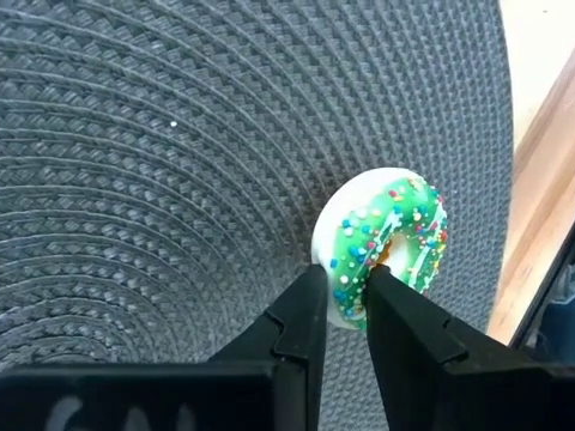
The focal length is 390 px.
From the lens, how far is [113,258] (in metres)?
0.093

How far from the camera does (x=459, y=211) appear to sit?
15.7 centimetres

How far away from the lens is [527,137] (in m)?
0.175

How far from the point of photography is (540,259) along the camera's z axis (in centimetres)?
21.2

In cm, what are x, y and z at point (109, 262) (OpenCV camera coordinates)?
(-4.1, 1.1, 9.2)

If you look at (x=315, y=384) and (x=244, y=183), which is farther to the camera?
(x=244, y=183)

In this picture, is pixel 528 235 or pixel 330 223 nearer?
pixel 330 223

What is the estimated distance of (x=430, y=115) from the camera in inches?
5.32

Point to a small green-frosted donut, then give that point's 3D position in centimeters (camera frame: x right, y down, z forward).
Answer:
(400, 228), at (3.1, 0.4, 10.6)

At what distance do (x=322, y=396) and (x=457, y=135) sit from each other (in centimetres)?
11.0

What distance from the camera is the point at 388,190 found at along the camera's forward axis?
0.340ft

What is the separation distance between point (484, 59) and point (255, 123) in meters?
0.100

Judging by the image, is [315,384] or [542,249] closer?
[315,384]

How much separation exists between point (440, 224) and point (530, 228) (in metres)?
0.117

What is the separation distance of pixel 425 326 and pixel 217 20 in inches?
3.17

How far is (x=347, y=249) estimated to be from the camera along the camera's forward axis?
9.9cm

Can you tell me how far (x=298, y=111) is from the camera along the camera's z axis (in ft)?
0.356

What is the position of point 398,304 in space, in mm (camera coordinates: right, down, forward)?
(22, 18, 76)
